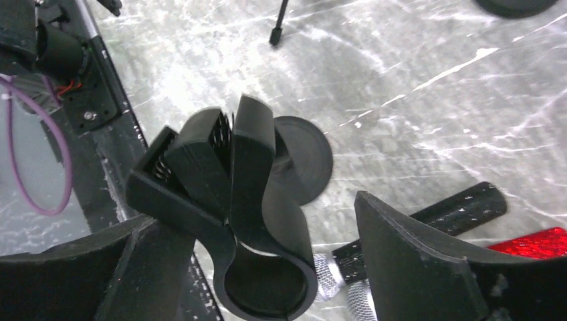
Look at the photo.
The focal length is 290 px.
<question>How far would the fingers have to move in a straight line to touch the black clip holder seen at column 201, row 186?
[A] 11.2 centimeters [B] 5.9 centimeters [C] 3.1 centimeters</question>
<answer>B</answer>
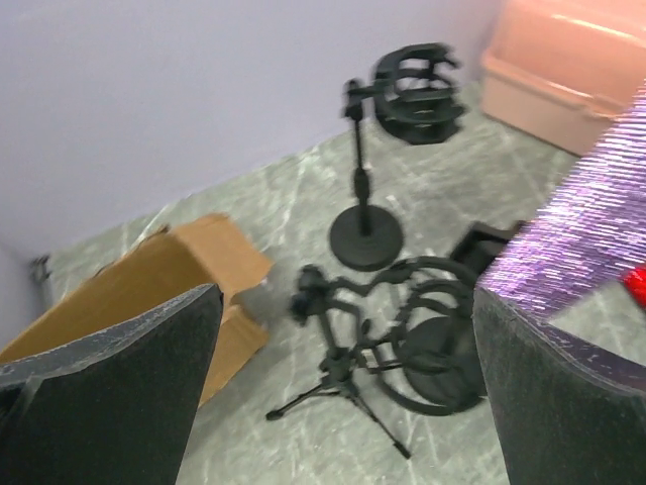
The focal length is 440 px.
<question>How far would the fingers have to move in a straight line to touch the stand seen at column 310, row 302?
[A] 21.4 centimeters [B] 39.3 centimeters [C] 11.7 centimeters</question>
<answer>C</answer>
